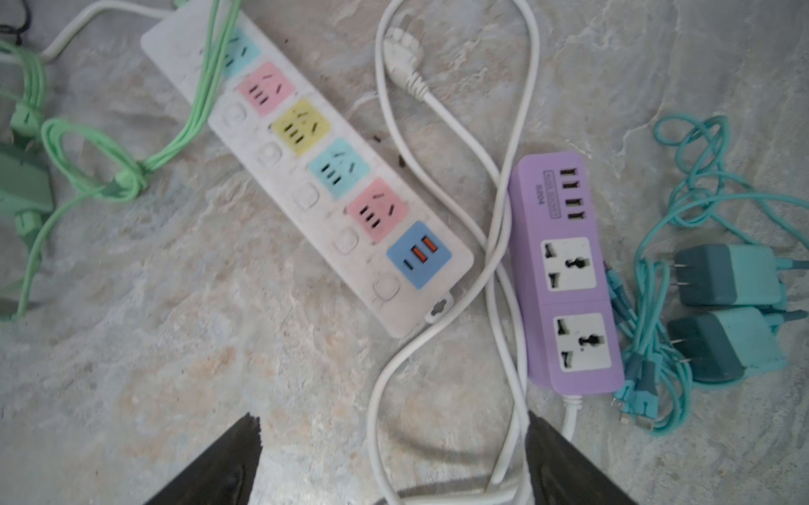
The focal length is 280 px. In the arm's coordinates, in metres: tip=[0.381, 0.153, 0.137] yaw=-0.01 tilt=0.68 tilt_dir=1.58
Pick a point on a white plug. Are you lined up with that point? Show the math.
White plug: at (403, 53)
Going straight down, the gripper lands at: (389, 382)
Error right in the image ≈ 0.014 m
Error up in the image ≈ 0.241 m
Image right, in the arm's axes = (cos(yaw), sin(yaw)) = (cos(-0.01), sin(-0.01)) = (1.000, -0.010)
Image up, in the arm's axes = (-sin(yaw), cos(yaw)) = (0.010, 1.000)
Move = error right × image right + error up × image up = 0.014 × (1.000, -0.010) + 0.241 × (0.010, 1.000) = (0.016, 0.241) m
Goal = tip + move = (0.381, 0.153) + (0.016, 0.241) = (0.397, 0.394) m
Distance to move = √(0.016² + 0.241²) = 0.242 m
Lined up (within 0.02 m)? 0.242 ≥ 0.02, so no
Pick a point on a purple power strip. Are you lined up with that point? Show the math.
Purple power strip: at (557, 260)
Going straight down, the gripper lands at: (389, 382)
Error right in the image ≈ 0.118 m
Error up in the image ≈ 0.078 m
Image right, in the arm's axes = (cos(yaw), sin(yaw)) = (cos(-0.01), sin(-0.01)) = (1.000, -0.010)
Image up, in the arm's axes = (-sin(yaw), cos(yaw)) = (0.010, 1.000)
Move = error right × image right + error up × image up = 0.118 × (1.000, -0.010) + 0.078 × (0.010, 1.000) = (0.119, 0.077) m
Goal = tip + move = (0.381, 0.153) + (0.119, 0.077) = (0.500, 0.230) m
Distance to move = √(0.119² + 0.077²) = 0.142 m
Lined up (within 0.02 m)? 0.142 ≥ 0.02, so no
